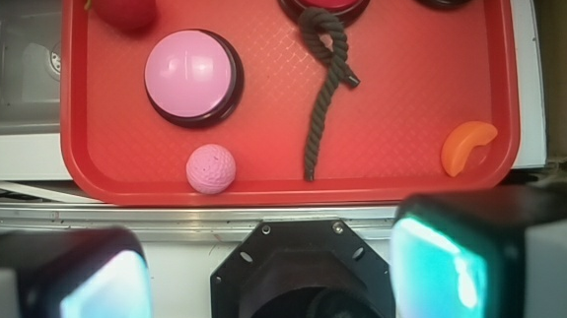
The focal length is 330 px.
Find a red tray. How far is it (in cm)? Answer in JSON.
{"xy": [406, 136], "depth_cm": 29.4}
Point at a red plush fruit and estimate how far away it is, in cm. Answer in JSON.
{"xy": [121, 1], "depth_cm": 25.7}
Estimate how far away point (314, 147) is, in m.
0.285
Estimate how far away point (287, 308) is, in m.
0.197
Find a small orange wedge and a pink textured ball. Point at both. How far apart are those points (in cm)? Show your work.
Small orange wedge: pixel (465, 146), depth: about 28.1 cm
Pink textured ball: pixel (212, 168), depth: about 25.8 cm
Offset across the image: about 21.9 cm
Depth offset = 28.1 - 25.8 = 2.3 cm
Total distance = sqrt(offset across the image^2 + depth offset^2) = sqrt(21.9^2 + 2.3^2) = 22.0 cm
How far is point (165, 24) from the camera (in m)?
0.295
